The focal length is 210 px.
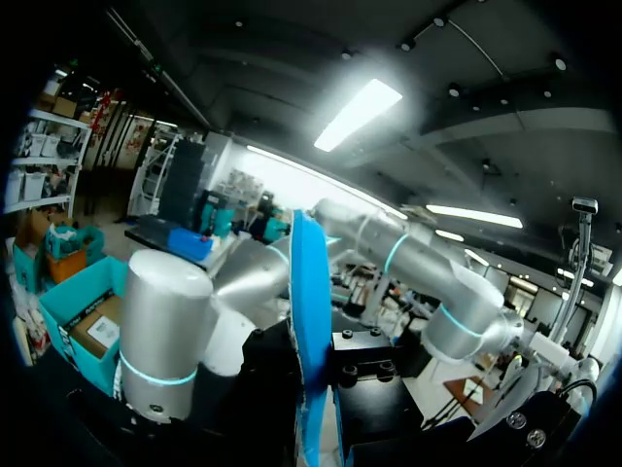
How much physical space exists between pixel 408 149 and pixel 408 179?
1.611m

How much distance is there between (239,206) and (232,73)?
2718mm

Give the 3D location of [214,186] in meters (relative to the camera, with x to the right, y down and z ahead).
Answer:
(-2.439, -1.259, 4.345)

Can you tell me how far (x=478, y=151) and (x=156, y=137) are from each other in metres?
6.331

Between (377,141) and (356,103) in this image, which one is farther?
(377,141)

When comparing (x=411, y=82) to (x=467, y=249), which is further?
(x=467, y=249)

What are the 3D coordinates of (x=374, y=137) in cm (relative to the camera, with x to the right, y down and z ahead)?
(97.0, -170.7, 306.5)

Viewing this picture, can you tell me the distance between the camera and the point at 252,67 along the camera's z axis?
7.301 ft

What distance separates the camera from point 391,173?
4.269m

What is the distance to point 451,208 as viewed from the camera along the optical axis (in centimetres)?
363.5

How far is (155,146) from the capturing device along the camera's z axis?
3.265m

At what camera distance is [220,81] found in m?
2.789

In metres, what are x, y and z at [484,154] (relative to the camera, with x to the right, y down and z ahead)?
(2.573, -1.307, 2.165)

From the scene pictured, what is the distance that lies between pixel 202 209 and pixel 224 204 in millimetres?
233

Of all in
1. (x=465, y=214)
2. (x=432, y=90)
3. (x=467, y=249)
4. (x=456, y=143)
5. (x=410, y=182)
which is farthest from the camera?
(x=467, y=249)

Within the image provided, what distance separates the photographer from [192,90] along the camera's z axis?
2533 mm

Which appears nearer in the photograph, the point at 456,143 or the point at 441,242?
the point at 456,143

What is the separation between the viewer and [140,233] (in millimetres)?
1116

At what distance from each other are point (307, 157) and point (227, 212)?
10.525ft

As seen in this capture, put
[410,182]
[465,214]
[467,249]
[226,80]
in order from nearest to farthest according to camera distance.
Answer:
[226,80], [465,214], [410,182], [467,249]

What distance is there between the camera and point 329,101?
264.8 centimetres

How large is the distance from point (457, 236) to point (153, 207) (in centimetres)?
769.5

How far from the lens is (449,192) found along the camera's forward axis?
360.0 cm
